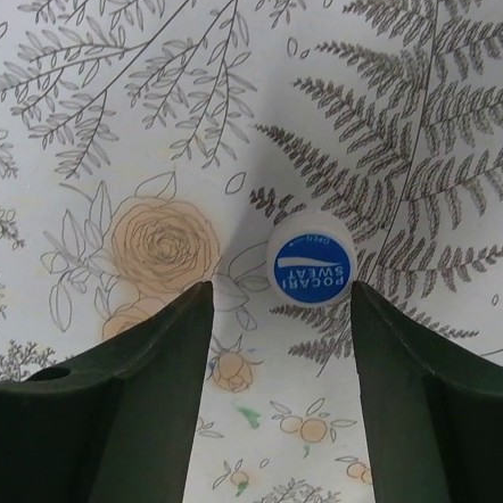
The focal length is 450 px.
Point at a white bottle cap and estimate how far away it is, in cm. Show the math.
Pixel: (311, 249)
Endpoints: (312, 211), (312, 306)
Apparent size = 306 − 211 = 95 px
Real size ≈ 3.2 cm
Distance from the camera = focal length × real size / apparent size = 450 × 3.2 / 95 = 15.2 cm
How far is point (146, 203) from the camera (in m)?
0.153
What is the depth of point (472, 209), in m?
0.151
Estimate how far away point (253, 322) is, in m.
0.169
